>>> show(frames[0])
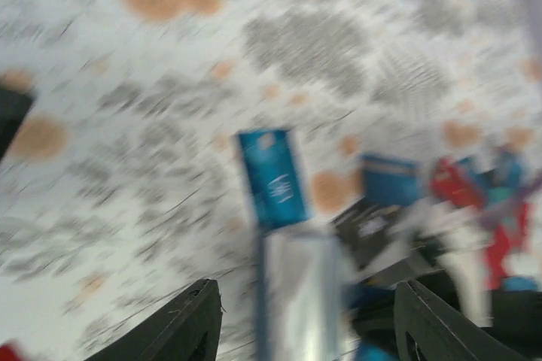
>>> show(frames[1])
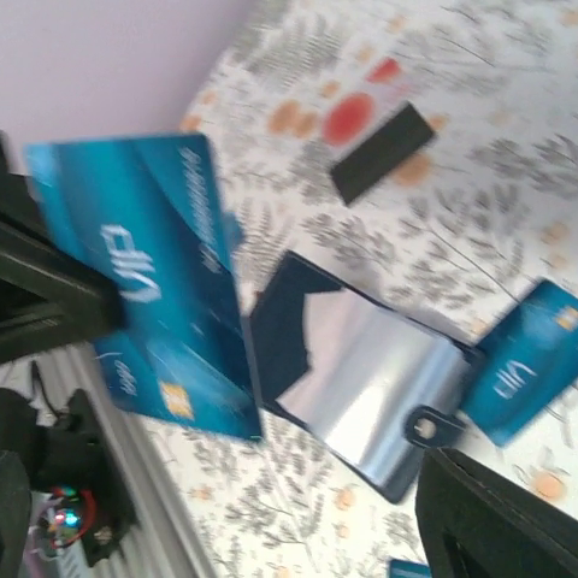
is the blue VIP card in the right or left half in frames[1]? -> left
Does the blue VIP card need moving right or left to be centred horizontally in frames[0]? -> left
